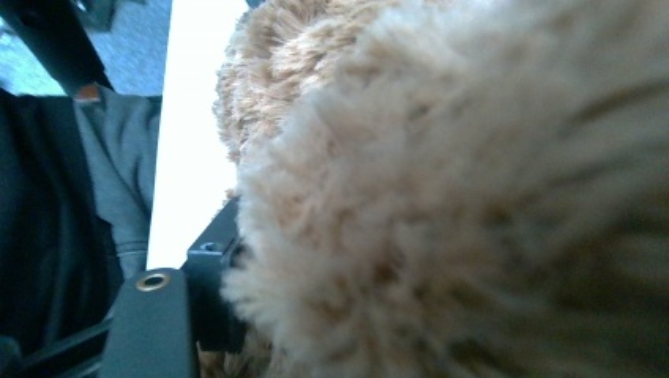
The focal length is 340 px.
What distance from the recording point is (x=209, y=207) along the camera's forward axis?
18.4 cm

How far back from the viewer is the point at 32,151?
0.863 ft

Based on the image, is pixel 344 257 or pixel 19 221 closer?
pixel 344 257

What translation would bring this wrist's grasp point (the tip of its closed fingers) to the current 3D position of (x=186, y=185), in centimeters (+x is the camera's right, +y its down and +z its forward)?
(-9.0, -0.9, 7.6)

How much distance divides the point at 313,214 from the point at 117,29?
129.1cm

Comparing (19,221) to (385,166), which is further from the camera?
(19,221)

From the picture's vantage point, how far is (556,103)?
0.050 metres

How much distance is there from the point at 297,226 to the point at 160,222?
139 mm

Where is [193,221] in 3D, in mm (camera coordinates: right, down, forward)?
(-75, 17, 181)

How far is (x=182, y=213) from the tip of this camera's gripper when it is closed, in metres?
0.114

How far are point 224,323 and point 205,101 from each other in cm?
15.9

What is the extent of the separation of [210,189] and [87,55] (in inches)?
12.88

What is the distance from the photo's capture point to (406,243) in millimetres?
59

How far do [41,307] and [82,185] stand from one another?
94 mm

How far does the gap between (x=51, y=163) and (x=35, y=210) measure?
4.5cm

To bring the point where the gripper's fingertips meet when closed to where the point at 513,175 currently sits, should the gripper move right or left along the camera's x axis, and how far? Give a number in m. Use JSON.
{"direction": "right", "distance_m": 0.018}

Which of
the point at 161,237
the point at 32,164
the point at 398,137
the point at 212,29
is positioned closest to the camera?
the point at 398,137

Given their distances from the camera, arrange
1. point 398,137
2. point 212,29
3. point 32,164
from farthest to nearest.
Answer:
point 32,164, point 212,29, point 398,137

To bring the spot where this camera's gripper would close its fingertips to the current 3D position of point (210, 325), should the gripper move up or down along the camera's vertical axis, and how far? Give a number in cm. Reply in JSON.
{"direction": "down", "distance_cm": 2.6}

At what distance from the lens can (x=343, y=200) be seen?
0.215 feet

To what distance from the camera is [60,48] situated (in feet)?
1.190

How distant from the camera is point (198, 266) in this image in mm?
83

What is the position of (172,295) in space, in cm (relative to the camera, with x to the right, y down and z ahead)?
(-3.4, 2.3, 7.3)

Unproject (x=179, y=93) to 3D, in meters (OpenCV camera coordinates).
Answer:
(-0.094, -0.058, 0.207)

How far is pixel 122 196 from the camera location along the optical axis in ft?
0.930

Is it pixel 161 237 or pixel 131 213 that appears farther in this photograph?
pixel 131 213

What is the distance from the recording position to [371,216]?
6.3cm
